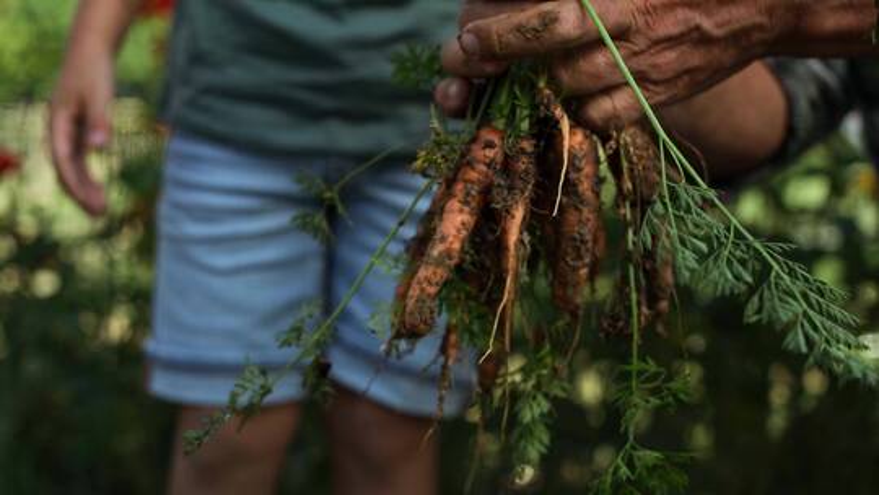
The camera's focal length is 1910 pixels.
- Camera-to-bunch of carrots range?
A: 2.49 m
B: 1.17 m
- B
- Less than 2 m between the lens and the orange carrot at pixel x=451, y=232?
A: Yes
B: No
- A
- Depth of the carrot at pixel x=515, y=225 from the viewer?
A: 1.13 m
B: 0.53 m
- A
